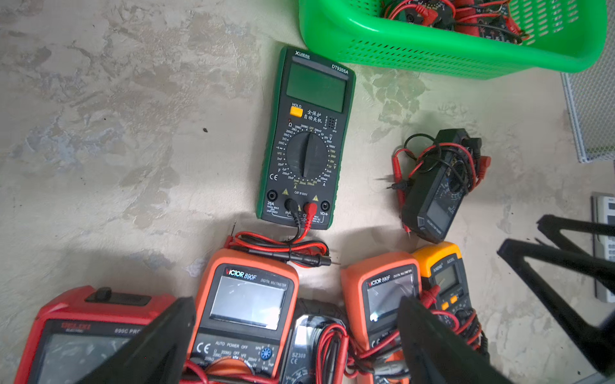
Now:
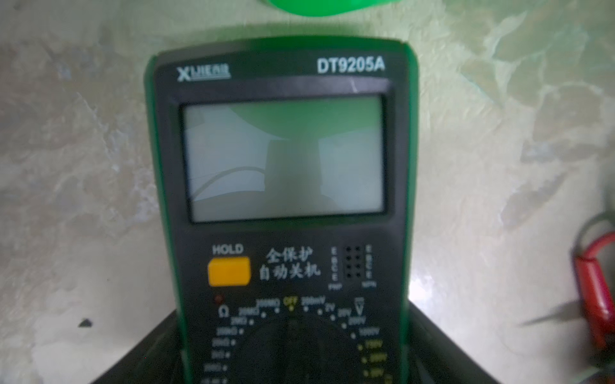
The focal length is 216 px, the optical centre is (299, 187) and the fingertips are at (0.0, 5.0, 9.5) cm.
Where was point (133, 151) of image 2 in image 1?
[247, 68]
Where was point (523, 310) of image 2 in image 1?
[376, 174]
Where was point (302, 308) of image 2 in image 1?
[314, 131]
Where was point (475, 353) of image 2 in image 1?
[359, 186]
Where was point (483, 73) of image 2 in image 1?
[369, 87]
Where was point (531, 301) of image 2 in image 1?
[378, 171]
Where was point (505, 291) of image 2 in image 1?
[370, 164]
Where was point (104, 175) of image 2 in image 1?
[232, 73]
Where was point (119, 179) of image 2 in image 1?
[238, 76]
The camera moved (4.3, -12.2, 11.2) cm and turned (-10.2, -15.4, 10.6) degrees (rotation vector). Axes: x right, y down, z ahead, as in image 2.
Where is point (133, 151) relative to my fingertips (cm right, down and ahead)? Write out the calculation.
Match in image 1: (247, 68)
Lens distortion: small
Without the rotation = (247, 68) rotated by (10.2, 15.4, -10.6) degrees = (277, 26)
Parallax in x = 277 - 133 = 144 px
Pixels from centre = 277 - 299 = -22 px
Depth = (focal length * move right - pixels from centre * move ahead) / parallax = (216 * 4.3 - (-22) * 11.2) / 144 = (928.8 - (-246.4)) / 144 = 1175.2 / 144 = 8.2 cm
Right of the camera = (x - centre x) * depth / focal length = (133 - 299) * 8.2 / 216 = -6.3 cm
Down from the camera = (y - centre y) * depth / focal length = (151 - 187) * 8.2 / 216 = -1.4 cm
Offset = (right, down, depth) - fingertips = (-6.3, -1.4, 8.2) - (0.0, 5.0, 9.5) = (-6.3, -6.4, -1.3) cm
If I closed now, would that point be between the fingertips? no
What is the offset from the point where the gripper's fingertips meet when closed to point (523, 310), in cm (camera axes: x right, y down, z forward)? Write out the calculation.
Match in image 1: (376, 174)
Lens distortion: small
Without the rotation = (376, 174) rotated by (10.2, 15.4, -10.6) degrees = (446, 107)
Parallax in y = 107 - 310 = -203 px
Pixels from centre = 107 - 187 = -80 px
Depth = (focal length * move down - pixels from centre * move ahead) / parallax = (216 * (-12.2) - (-80) * 11.2) / (-203) = (-2635.2 - (-896)) / (-203) = -1739.2 / (-203) = 8.6 cm
Right of the camera: about 9.0 cm
Down from the camera: about 4.6 cm
Offset = (right, down, depth) - fingertips = (9.0, 4.6, 8.6) - (0.0, 5.0, 9.5) = (9.0, -0.4, -0.9) cm
If I closed now, would that point be between the fingertips? no
